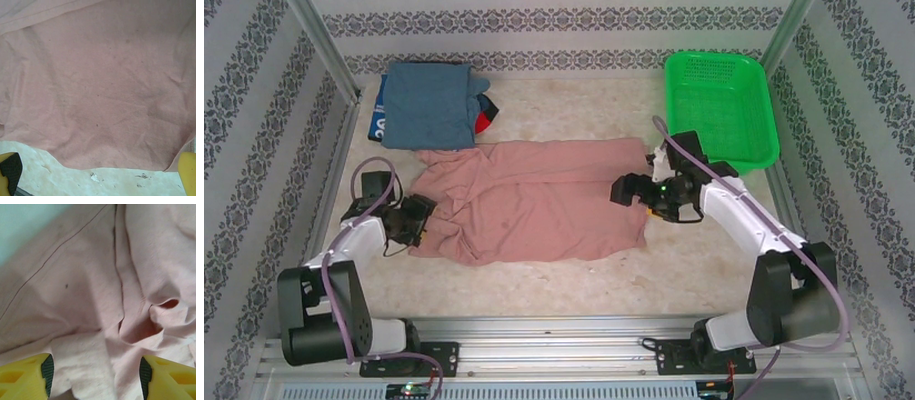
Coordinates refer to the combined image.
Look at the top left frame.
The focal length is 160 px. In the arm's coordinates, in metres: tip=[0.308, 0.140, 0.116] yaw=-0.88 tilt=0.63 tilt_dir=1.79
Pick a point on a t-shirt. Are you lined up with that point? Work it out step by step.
T-shirt: at (99, 81)
Where the gripper would land, going straight down: (150, 117)
Offset right in the picture ≈ -0.067 m
Offset up in the picture ≈ 0.037 m
Picture right, in the arm's axes = (cos(yaw), sin(yaw)) = (cos(-0.88), sin(-0.88)) = (0.637, -0.771)
Picture up, in the arm's axes = (-sin(yaw), cos(yaw)) = (0.771, 0.637)
Move = offset right × picture right + offset up × picture up = -0.067 × (0.637, -0.771) + 0.037 × (0.771, 0.637) = (-0.014, 0.075) m
New position = tip + move = (0.308, 0.140) + (-0.014, 0.075) = (0.294, 0.215) m
Length of the move = √((-0.014)² + 0.075²) = 0.076 m
Lined up (within 0.02 m)? 0.076 ≥ 0.02, so no
